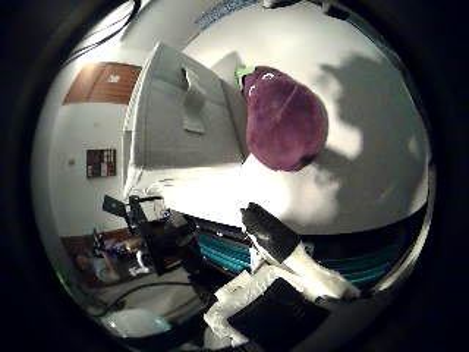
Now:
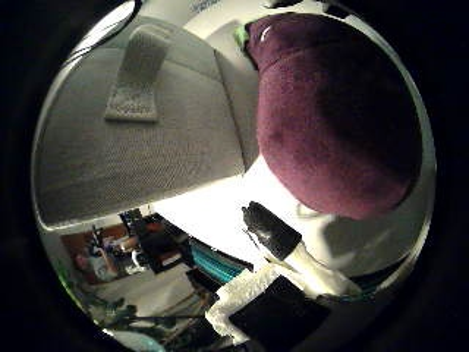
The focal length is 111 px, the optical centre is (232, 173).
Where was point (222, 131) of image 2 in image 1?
[230, 139]
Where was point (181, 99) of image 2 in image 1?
[211, 122]
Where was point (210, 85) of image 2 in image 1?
[222, 112]
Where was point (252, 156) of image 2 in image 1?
[247, 152]
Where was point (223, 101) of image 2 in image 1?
[230, 121]
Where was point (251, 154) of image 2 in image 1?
[246, 151]
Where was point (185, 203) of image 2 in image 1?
[200, 192]
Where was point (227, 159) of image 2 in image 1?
[234, 154]
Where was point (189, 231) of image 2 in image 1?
[202, 215]
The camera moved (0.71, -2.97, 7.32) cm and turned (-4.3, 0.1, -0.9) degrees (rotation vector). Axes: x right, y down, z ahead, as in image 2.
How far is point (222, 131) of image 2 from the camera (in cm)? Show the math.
Match in image 1: (230, 139)
Lens distortion: small
With the camera's turn undone = (230, 139) rotated by (4.3, -0.1, 0.9) degrees = (230, 130)
Disparity in x = 230 - 222 = 8 px, too small to triangulate
Depth by eye ≈ 9.2 cm
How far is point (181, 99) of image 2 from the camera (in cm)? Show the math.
Match in image 1: (211, 122)
Lens distortion: too large to triangulate
Depth by eye ≈ 6.1 cm
